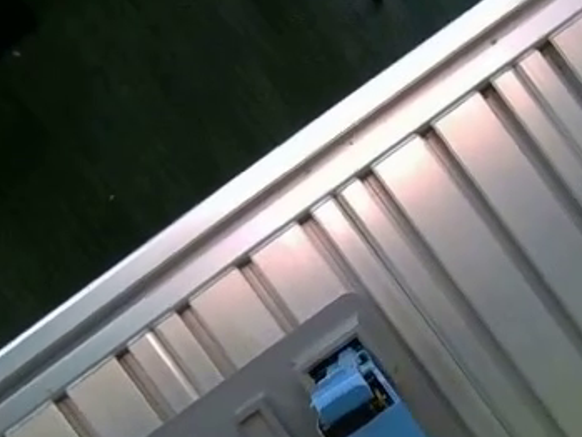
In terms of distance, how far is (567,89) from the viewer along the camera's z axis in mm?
352

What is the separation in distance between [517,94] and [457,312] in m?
0.121

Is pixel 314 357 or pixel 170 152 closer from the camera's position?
pixel 314 357

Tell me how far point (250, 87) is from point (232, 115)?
0.060m

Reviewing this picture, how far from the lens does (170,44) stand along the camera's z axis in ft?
4.022

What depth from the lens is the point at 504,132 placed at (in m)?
0.348

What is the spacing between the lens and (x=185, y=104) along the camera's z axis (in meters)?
1.208

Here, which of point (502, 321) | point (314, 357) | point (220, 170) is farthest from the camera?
point (220, 170)

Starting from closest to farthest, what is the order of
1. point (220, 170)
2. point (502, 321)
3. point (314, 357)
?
point (314, 357), point (502, 321), point (220, 170)

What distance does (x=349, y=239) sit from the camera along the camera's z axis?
0.349 m

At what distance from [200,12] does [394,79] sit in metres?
0.945

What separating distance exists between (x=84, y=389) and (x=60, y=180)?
92.0cm

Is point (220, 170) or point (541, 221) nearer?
point (541, 221)

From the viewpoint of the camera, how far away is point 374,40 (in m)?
1.194

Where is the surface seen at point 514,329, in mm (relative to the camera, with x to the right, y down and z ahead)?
(119, 58, 337)

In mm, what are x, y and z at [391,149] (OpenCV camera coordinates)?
(54, -36, 352)

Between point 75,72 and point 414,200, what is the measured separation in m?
1.016

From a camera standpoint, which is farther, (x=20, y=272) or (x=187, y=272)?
(x=20, y=272)

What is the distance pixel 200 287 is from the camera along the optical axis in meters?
0.353

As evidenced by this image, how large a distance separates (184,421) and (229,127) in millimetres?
899

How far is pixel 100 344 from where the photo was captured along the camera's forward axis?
352 mm

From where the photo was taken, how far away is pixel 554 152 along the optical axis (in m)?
0.345

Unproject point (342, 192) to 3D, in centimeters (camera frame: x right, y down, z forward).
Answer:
(2.8, -1.3, 35.2)
